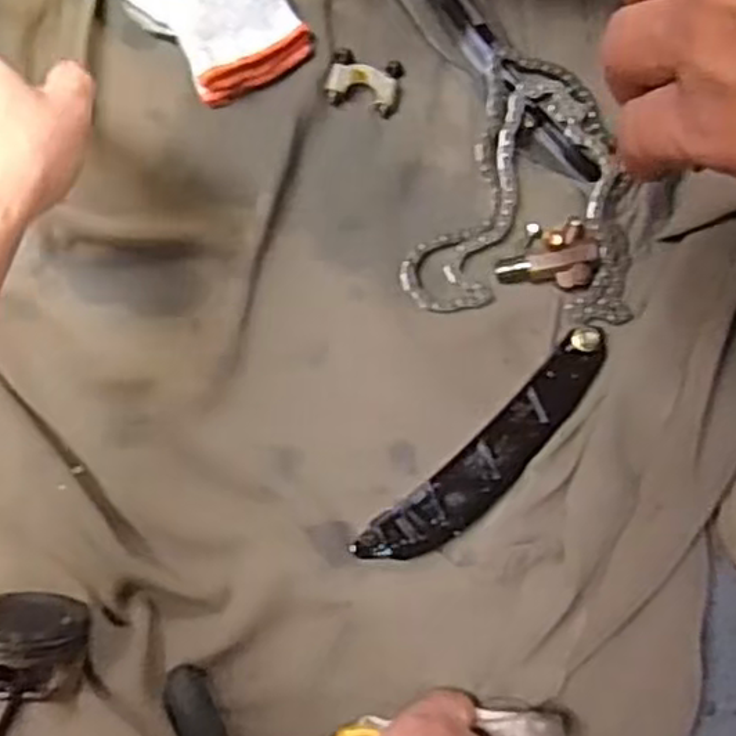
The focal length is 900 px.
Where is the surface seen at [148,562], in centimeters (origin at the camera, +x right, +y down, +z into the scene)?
(-13.3, 11.7, 56.4)

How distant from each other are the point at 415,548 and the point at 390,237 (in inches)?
7.90

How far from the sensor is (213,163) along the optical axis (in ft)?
1.984

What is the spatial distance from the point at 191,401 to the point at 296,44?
0.800 ft

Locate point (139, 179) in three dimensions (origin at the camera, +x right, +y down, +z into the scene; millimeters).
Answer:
(-153, -126, 601)

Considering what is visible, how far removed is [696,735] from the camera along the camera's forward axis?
1.886 ft

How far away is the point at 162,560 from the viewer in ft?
1.857

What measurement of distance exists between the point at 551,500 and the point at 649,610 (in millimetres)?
91

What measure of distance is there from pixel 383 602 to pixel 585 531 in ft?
0.435

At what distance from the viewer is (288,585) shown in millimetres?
570

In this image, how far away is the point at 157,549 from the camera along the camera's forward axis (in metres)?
0.567

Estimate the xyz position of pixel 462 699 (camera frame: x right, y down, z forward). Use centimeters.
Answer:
(5.7, 19.7, 55.6)

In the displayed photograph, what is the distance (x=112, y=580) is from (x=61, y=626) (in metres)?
0.050

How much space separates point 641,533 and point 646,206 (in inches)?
8.41

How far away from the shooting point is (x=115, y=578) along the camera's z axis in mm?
559

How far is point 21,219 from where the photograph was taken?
37.7cm

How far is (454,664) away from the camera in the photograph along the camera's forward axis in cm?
57.3

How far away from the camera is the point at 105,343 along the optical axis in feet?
1.898
